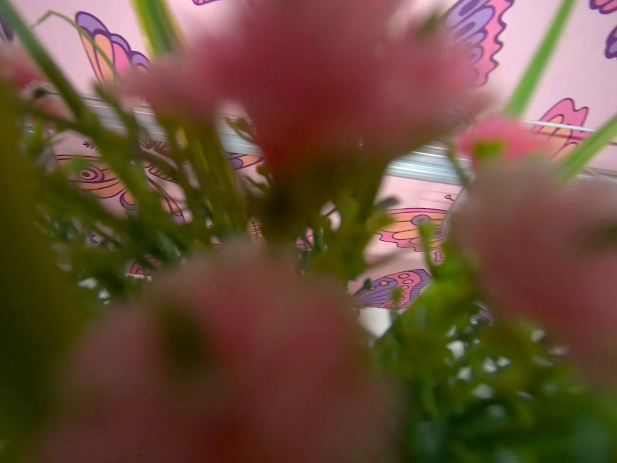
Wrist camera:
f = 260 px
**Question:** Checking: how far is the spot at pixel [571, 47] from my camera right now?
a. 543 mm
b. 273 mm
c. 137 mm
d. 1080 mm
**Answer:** b. 273 mm

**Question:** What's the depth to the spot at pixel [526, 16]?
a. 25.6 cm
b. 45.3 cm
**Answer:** a. 25.6 cm

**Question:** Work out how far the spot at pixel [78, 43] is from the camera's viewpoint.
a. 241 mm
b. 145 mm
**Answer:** a. 241 mm

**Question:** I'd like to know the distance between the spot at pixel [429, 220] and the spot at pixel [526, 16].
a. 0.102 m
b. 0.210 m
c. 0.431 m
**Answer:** b. 0.210 m

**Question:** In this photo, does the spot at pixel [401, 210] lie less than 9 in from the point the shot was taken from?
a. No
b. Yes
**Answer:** a. No

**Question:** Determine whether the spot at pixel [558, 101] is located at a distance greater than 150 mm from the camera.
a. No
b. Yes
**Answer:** b. Yes

